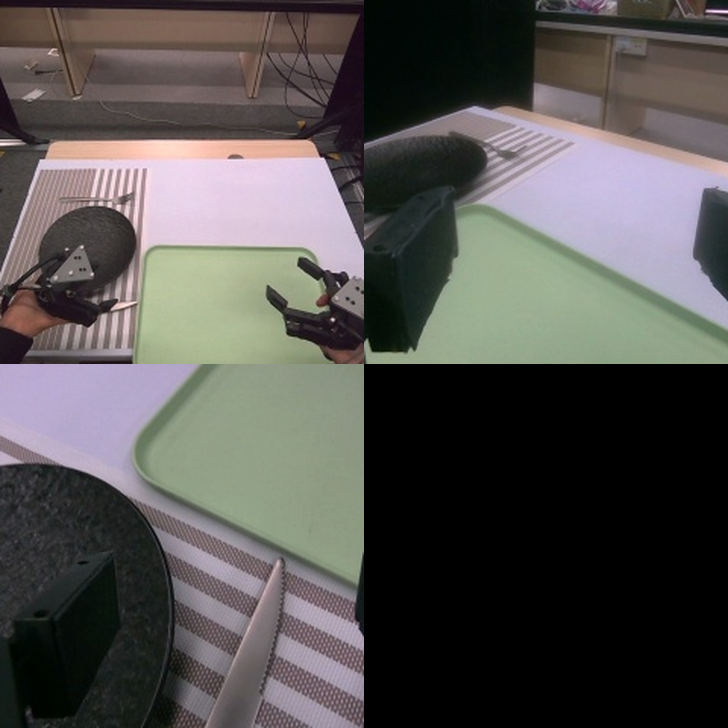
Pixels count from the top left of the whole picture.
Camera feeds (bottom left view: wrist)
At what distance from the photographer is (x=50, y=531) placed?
216mm

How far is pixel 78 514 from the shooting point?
0.696 ft

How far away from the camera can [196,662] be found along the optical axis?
176 millimetres

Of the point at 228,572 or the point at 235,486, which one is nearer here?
the point at 228,572

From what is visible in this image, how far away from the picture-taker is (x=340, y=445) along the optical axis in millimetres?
219

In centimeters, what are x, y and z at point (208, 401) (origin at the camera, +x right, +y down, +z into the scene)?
(2.1, -11.4, 25.8)

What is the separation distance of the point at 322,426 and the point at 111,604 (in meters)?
0.209

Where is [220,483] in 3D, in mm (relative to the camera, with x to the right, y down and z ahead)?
(27, -42, 221)

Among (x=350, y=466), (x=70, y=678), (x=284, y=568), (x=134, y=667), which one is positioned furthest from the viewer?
(x=350, y=466)

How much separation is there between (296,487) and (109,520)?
120mm

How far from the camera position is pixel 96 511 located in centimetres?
20.7

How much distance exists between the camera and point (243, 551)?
0.196 metres

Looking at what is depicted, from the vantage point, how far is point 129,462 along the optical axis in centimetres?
24.7

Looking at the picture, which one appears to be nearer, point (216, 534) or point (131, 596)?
point (131, 596)

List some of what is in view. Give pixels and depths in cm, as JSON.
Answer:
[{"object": "knife", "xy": [255, 654], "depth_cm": 17.2}]

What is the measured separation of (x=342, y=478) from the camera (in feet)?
0.679

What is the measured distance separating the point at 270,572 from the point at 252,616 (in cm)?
2.8

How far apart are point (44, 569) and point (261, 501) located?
0.466 ft
